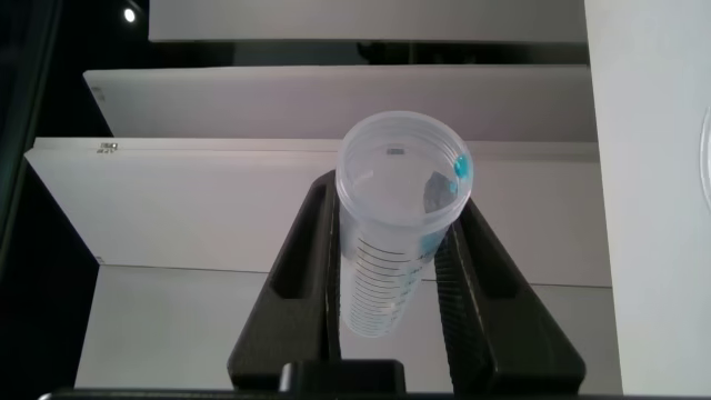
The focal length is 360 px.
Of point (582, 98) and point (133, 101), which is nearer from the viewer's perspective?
point (582, 98)

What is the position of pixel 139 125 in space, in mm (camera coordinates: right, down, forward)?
(-646, -228, 1100)

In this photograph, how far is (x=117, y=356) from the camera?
106.7 centimetres

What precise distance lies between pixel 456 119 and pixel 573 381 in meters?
1.011

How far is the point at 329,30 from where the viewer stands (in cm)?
132.1

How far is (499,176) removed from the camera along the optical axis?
0.804 meters

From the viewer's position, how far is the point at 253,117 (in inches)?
41.51

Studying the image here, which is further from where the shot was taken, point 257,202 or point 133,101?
point 133,101

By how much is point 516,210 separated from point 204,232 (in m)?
0.816

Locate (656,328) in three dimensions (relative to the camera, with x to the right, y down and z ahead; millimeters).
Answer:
(218, 92, 252)

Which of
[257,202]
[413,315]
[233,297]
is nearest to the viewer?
[257,202]

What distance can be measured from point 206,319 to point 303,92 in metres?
0.723

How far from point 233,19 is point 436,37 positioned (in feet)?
2.475

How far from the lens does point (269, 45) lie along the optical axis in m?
1.355

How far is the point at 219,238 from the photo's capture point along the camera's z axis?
3.303ft

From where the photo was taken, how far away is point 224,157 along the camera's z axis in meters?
0.841

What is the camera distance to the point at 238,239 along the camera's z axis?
100.2 centimetres

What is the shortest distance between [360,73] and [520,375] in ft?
3.185

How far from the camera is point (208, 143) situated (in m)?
0.852

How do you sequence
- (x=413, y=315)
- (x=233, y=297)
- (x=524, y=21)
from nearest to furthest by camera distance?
(x=413, y=315) → (x=233, y=297) → (x=524, y=21)

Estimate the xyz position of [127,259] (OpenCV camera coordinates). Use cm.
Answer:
(-69.0, 18.9, 111.0)

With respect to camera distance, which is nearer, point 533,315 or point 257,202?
point 533,315

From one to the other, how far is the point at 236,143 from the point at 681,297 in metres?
0.804
